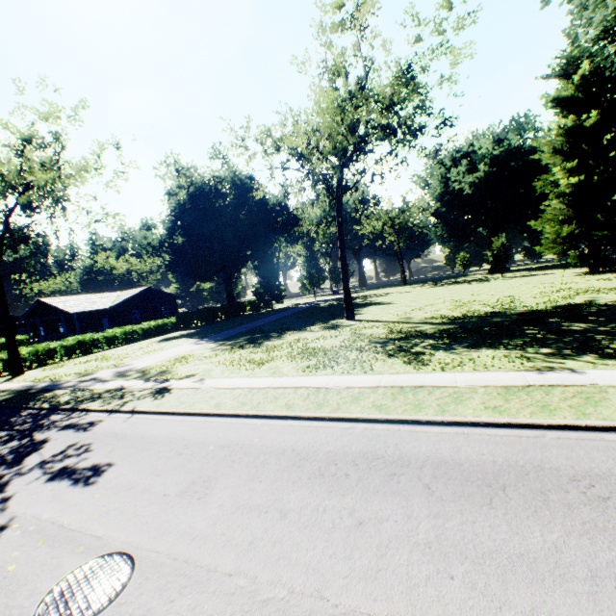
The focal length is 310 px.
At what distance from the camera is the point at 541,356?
1041cm

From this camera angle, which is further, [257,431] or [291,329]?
[291,329]

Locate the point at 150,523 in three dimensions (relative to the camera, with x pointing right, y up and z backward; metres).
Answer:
(-2.69, -3.67, -5.26)

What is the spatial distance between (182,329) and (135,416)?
34.0 meters

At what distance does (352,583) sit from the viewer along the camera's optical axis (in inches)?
145

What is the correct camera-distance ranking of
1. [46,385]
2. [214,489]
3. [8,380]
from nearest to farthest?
[214,489] < [46,385] < [8,380]

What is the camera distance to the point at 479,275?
200ft

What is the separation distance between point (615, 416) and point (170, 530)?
8535 millimetres

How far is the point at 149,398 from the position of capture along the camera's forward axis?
1212 centimetres

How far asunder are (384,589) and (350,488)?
180 cm

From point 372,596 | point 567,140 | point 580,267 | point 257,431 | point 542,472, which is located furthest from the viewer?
point 580,267

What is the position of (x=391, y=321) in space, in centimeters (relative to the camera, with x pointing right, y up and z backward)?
(600, -101, -2219)

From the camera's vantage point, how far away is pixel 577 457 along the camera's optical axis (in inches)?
207

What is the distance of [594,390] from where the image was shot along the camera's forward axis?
730 cm

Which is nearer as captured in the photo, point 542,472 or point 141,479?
point 542,472

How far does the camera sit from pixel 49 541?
5.20m

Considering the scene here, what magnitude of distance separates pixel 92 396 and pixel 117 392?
45.0 inches

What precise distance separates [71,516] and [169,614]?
3507 millimetres

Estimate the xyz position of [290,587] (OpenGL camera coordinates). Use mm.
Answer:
(-217, -3411, -3758)

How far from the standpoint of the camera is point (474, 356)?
11500 millimetres

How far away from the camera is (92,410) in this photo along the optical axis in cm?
1202

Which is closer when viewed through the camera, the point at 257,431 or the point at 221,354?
the point at 257,431

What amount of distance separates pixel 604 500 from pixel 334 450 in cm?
428
